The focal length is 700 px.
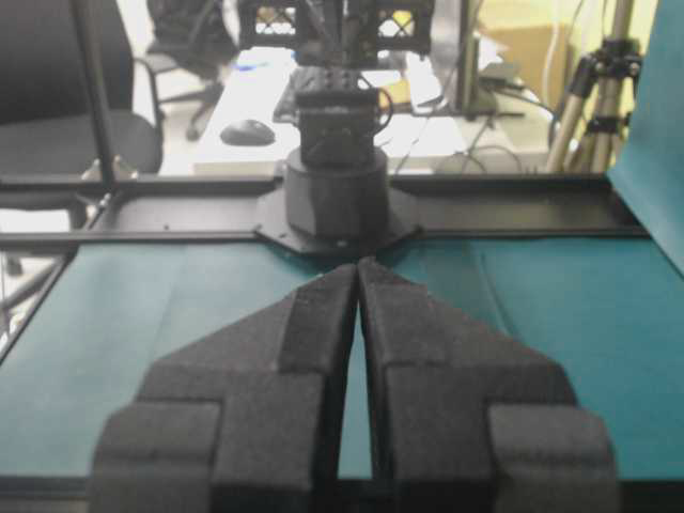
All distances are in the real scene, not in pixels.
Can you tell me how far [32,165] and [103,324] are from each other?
1135 mm

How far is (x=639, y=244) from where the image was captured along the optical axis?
793 millimetres

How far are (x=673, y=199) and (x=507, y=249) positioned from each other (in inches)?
7.26

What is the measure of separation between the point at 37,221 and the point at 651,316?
0.72m

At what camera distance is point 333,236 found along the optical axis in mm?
735

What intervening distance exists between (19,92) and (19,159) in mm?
296

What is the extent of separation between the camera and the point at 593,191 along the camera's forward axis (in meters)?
0.92

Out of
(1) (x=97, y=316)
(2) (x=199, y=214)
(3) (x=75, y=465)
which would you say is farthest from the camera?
(2) (x=199, y=214)

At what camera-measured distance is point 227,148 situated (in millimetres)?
1359

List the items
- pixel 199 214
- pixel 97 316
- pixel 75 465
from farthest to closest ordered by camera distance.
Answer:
pixel 199 214, pixel 97 316, pixel 75 465

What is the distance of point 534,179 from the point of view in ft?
2.99

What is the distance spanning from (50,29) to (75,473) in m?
1.63

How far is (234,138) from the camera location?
1.40 meters

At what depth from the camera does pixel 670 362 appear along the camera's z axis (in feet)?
1.98

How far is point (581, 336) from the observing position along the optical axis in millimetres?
636

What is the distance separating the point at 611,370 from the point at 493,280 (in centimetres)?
16.3

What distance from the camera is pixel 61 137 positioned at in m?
1.79

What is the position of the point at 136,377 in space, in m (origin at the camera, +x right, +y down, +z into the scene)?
(-0.169, 0.093, 0.583)

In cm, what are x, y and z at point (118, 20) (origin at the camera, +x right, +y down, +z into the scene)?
(-57.5, -64.3, 181.6)

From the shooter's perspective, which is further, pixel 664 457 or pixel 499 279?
pixel 499 279

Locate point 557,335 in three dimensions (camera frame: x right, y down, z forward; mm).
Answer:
(202, 63, 638)

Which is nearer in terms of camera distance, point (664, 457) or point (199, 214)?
point (664, 457)
